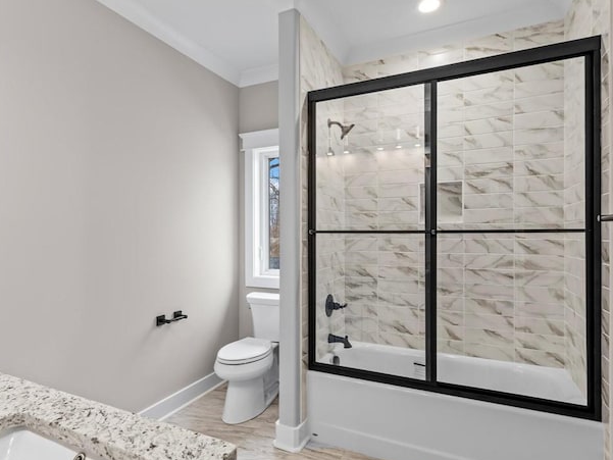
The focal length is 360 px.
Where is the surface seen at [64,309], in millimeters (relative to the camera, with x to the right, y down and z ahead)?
(-1266, 416, 1884)

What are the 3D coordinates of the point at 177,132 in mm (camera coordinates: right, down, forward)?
(-925, -704, 2587)

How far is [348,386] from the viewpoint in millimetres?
2113

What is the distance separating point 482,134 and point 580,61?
0.60 metres

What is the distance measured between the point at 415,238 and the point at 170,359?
6.08 ft

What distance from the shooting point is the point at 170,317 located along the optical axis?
2.54 m

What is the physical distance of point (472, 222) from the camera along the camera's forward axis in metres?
2.12

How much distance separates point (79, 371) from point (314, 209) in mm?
1591

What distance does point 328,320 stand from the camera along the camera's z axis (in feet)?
7.66

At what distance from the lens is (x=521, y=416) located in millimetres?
1738

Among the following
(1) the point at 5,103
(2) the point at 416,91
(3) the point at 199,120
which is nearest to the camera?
(1) the point at 5,103

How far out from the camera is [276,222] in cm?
325

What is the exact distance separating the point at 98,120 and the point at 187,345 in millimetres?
1631

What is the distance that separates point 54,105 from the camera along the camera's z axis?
183 cm

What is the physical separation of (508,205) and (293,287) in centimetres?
132

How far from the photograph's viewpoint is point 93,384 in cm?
202

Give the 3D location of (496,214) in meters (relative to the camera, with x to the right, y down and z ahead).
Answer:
(1.09, -0.09, 2.09)

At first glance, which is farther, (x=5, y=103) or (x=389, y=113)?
(x=389, y=113)

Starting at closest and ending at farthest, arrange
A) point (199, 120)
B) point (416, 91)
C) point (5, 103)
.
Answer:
point (5, 103)
point (416, 91)
point (199, 120)

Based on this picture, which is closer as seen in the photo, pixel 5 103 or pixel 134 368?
pixel 5 103

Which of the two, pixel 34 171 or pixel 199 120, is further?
pixel 199 120

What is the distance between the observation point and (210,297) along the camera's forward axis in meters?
2.91

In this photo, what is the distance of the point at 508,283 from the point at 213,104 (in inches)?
98.3
